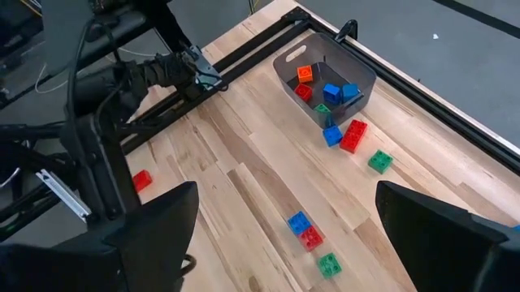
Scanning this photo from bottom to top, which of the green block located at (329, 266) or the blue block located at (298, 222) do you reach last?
the blue block

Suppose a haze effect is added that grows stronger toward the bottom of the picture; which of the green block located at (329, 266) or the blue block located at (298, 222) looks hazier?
the green block

